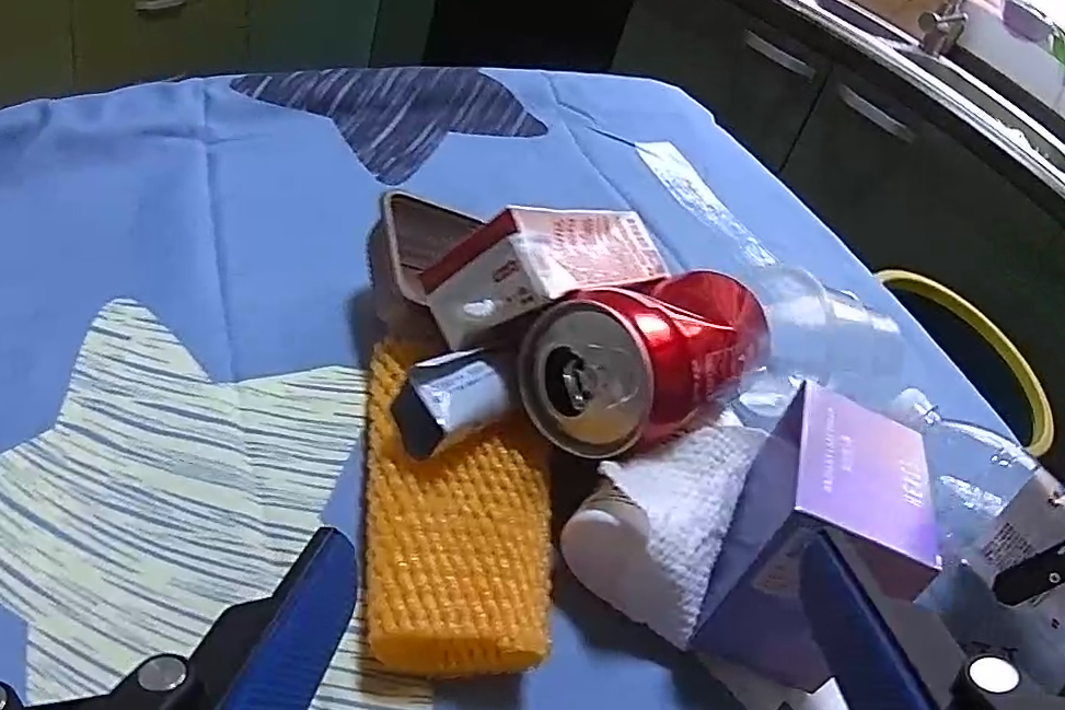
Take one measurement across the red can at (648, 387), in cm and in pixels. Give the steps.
True size ≈ 5.2 cm
Edge pixels: (632, 289), (657, 442)
Apparent size = √((657 - 632)² + (442 - 289)²) = 155 px
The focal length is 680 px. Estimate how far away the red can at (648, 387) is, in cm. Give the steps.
Depth = focal length · true size / apparent size = 680 · 5.2 / 155 = 22.8 cm
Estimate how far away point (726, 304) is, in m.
0.273
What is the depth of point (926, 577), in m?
0.175
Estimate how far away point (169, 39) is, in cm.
128.3
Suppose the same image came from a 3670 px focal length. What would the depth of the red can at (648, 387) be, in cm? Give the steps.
Depth = focal length · true size / apparent size = 3670 · 5.2 / 155 = 123.1 cm
